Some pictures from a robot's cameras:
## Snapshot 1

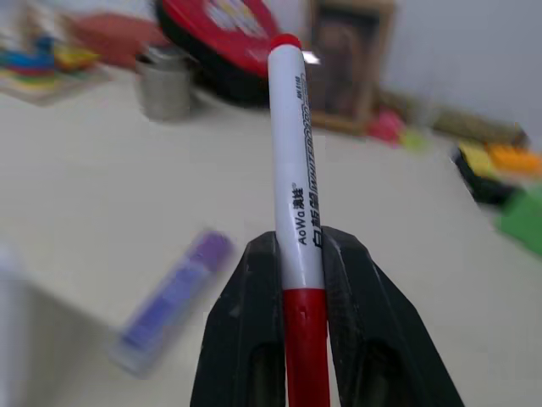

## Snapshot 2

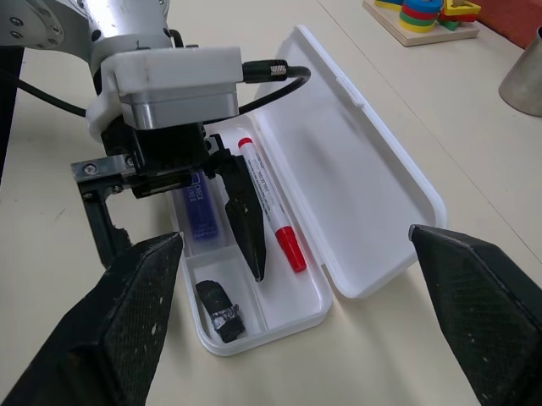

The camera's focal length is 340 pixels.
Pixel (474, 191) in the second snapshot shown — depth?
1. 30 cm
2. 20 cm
1
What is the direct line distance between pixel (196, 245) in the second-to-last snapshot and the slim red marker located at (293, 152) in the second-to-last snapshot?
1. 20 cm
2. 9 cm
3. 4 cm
1
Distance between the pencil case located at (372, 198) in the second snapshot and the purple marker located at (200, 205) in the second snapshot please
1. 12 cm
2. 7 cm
1
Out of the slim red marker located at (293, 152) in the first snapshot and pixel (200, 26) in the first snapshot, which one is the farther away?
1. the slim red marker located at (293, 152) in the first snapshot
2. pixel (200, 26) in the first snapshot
2
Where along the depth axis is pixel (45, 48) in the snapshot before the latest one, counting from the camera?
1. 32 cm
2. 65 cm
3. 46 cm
3
